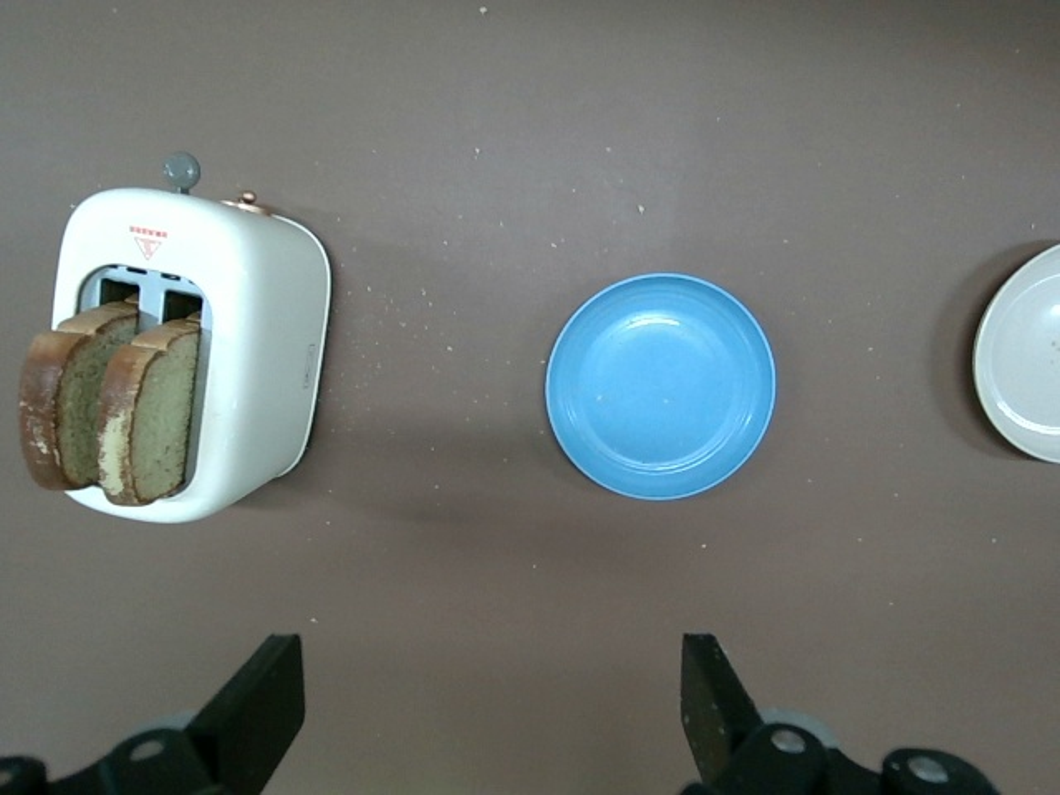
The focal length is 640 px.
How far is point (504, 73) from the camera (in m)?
0.537
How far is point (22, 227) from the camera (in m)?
0.560
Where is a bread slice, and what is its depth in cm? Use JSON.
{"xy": [63, 368], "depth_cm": 35.1}
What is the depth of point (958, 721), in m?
0.631
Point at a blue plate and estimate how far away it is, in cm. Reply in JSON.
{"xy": [660, 381], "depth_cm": 57.3}
